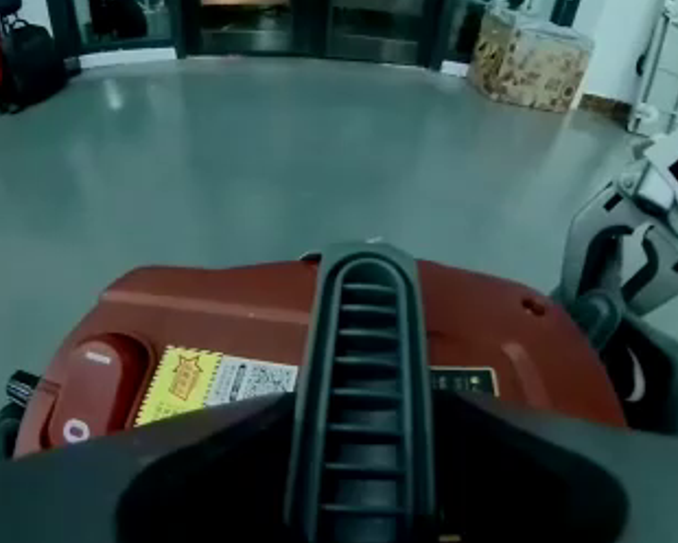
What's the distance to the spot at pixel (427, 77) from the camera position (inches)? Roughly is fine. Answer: The z-distance from the camera to the spot at pixel (427, 77) is 71 inches.
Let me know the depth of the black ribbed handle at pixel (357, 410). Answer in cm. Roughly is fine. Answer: The range from the camera to the black ribbed handle at pixel (357, 410) is 9 centimetres.
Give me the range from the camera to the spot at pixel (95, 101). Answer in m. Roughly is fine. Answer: The spot at pixel (95, 101) is at a depth of 1.35 metres.
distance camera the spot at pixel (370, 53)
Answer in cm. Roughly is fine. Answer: From where the picture was taken, the spot at pixel (370, 53) is about 189 centimetres away.
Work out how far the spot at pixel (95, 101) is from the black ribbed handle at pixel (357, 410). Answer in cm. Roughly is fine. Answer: The straight-line distance between the spot at pixel (95, 101) and the black ribbed handle at pixel (357, 410) is 198 centimetres.
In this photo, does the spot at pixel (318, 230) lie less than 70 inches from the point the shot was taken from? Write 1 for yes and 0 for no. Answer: 1
